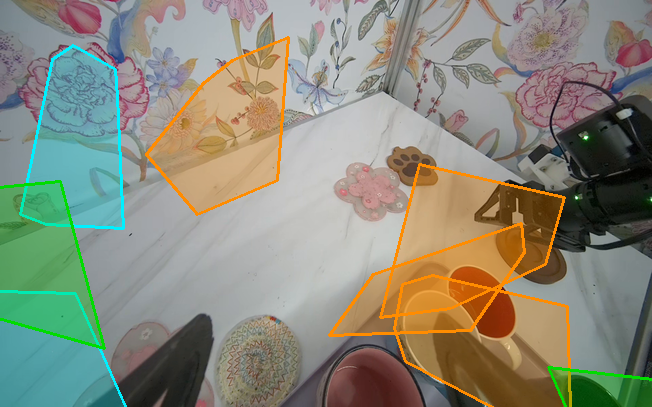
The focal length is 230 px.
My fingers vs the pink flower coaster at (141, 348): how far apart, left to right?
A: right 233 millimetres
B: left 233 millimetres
B
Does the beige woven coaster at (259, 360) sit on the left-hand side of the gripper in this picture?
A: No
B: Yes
B
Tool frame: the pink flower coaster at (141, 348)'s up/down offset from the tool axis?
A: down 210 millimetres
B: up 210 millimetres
A
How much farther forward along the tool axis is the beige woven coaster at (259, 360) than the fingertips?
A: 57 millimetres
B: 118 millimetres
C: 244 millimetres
B
